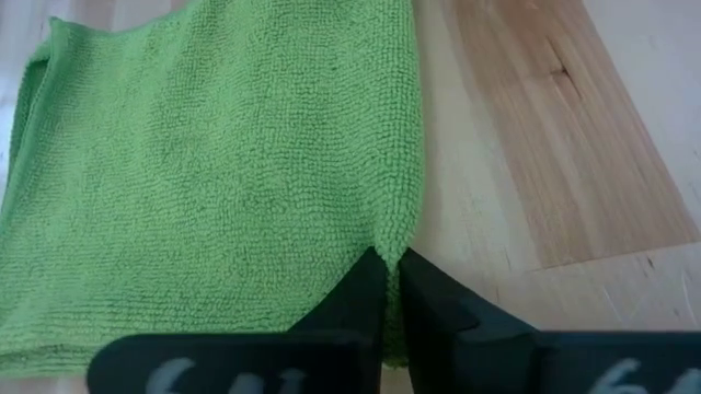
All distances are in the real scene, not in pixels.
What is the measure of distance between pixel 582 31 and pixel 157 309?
7.11 inches

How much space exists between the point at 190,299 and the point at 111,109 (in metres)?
0.11

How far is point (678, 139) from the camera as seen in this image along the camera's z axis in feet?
0.34

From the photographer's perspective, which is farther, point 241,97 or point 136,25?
point 136,25

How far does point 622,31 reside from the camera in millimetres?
117

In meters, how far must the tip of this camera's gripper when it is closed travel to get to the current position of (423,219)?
0.02

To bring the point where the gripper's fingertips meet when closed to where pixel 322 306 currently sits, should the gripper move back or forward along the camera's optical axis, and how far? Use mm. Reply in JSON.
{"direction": "back", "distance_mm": 42}

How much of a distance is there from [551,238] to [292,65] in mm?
117

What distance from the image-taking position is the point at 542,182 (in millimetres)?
110

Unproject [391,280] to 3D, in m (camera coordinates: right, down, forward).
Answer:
(0.010, 0.022, 0.097)

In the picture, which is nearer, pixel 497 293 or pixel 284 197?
pixel 497 293

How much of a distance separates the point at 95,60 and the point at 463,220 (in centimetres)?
20.7

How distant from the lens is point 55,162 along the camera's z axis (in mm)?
174

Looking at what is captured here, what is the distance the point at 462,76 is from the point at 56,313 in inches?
7.11

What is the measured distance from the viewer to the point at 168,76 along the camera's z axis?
165mm

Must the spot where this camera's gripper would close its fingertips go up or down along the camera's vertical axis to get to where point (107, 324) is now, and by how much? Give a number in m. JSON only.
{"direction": "down", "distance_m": 0.027}

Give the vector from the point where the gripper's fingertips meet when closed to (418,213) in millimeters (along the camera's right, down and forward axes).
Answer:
(11, -15, 3)

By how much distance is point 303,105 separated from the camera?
142 millimetres

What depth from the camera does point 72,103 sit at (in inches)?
7.22

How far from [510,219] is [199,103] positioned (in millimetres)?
136

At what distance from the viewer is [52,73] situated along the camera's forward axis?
0.600 ft

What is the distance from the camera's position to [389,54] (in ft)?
0.43

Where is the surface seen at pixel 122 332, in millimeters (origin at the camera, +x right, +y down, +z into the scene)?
(-84, 48, 128)

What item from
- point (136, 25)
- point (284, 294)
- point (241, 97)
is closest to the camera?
point (284, 294)

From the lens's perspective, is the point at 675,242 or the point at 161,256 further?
the point at 161,256

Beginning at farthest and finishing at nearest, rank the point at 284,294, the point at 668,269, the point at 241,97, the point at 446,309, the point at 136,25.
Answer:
the point at 136,25 > the point at 241,97 > the point at 284,294 > the point at 668,269 > the point at 446,309

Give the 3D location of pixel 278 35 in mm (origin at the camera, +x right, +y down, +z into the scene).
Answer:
(-33, -72, 154)
